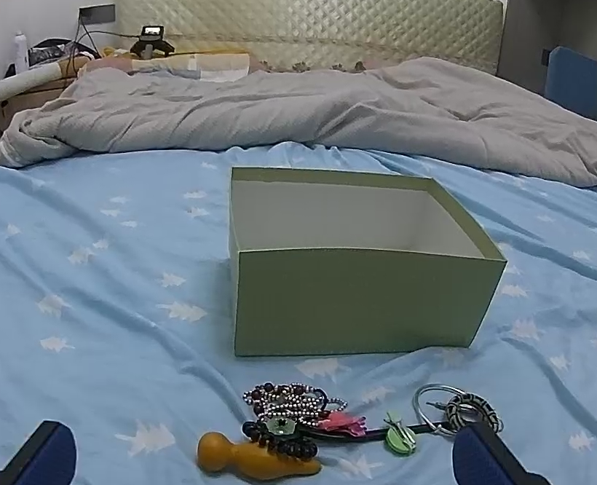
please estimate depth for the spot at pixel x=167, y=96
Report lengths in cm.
Relative to the camera, the spot at pixel x=167, y=96 sits at a depth of 107.6 cm.

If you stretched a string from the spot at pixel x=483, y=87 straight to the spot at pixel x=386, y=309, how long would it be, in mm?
distance from the spot at pixel x=483, y=87 to the spot at pixel x=386, y=309 is roughly 1175 mm

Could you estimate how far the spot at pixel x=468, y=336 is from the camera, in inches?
The spot at pixel x=468, y=336 sits 16.1 in from the camera.

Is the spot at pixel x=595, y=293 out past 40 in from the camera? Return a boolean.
false

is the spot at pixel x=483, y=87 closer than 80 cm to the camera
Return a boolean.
false

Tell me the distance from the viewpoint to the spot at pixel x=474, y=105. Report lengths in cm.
The z-distance from the camera to the spot at pixel x=474, y=105 is 120.4 cm.

